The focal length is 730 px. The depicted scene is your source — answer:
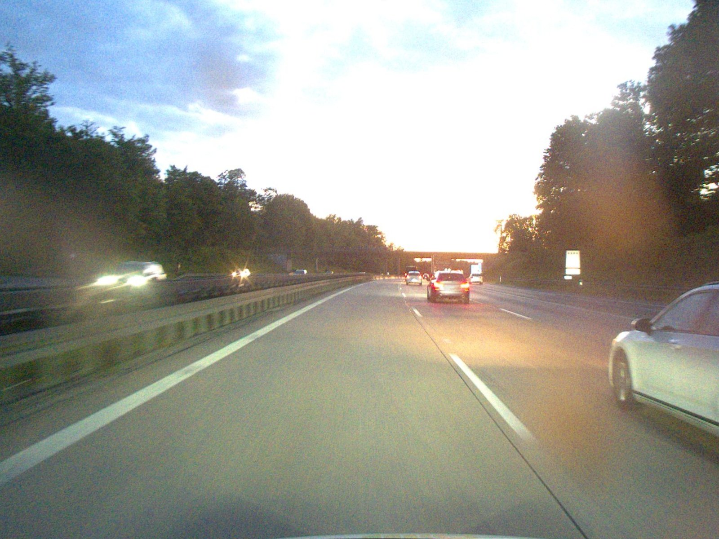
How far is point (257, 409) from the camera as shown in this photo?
7.77 metres

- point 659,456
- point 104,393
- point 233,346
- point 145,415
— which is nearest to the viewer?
point 659,456

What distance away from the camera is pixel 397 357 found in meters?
12.4

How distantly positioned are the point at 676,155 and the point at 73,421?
61548mm

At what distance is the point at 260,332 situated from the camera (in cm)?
1675

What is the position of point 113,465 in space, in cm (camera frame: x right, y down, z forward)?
(-186, 141, 556)

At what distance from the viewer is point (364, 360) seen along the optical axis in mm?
12085

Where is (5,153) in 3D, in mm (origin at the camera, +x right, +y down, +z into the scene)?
(-38130, -11948, 79315)

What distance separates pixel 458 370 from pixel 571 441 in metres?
4.38

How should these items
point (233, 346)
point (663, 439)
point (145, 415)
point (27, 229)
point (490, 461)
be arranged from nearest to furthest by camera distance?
point (490, 461) → point (663, 439) → point (145, 415) → point (233, 346) → point (27, 229)

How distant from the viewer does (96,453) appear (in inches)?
233

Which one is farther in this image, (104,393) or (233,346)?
(233,346)

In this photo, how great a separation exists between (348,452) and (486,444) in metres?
1.22

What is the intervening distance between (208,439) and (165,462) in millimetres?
774

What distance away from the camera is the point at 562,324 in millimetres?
20581

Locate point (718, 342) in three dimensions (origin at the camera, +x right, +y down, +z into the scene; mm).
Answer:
(3074, 591, 6126)

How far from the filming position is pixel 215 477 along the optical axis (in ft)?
17.4

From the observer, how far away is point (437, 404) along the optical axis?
8127 millimetres

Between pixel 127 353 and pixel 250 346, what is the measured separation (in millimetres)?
2477

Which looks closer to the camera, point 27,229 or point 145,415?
point 145,415

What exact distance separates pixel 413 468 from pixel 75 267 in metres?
79.9

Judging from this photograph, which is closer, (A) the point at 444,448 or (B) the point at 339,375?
(A) the point at 444,448

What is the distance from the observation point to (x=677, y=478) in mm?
5286
